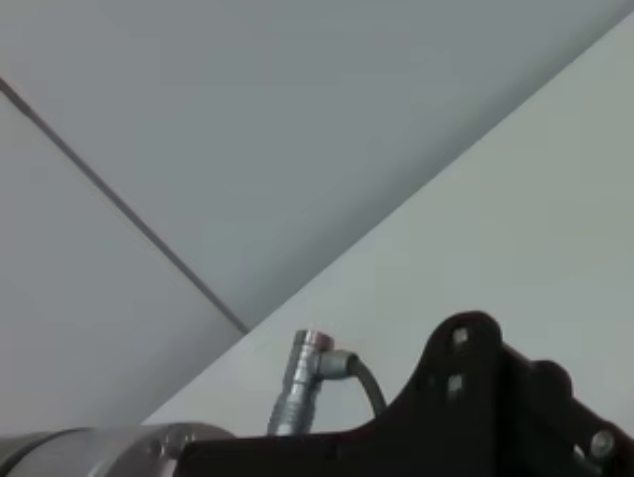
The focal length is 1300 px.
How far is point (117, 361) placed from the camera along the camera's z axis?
0.724m

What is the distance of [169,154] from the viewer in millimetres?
681

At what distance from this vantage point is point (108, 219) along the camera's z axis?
68.7 cm

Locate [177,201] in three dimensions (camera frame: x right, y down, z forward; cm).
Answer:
(-7.3, -2.0, 69.4)

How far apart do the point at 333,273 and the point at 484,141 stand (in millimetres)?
110

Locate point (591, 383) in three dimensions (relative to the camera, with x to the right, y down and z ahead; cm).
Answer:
(11.2, 5.9, 53.1)

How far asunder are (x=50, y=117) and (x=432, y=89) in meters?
0.203

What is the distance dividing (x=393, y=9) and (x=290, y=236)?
13.7 centimetres

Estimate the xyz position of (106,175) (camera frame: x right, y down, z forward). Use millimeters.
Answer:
(-107, -32, 676)

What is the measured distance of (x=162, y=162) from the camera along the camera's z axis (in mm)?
683

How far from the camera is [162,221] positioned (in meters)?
0.696

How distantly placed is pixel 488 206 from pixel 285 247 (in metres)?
0.123

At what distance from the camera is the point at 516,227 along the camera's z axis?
0.636 metres

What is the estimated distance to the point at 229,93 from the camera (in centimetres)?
67.7

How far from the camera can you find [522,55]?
71.8 centimetres

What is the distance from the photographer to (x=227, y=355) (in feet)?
2.364
